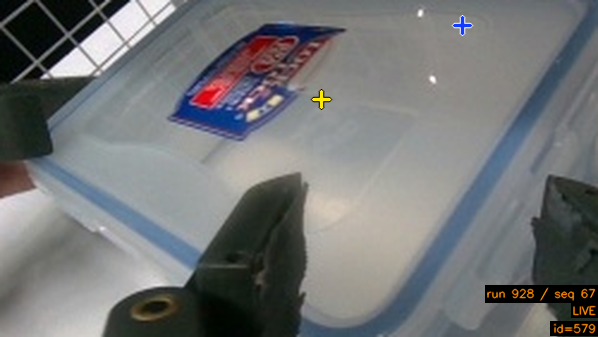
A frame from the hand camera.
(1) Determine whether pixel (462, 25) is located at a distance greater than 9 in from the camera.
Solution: no
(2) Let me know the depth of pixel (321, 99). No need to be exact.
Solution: 7 in
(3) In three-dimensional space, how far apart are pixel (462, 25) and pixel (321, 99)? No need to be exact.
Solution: 2 in
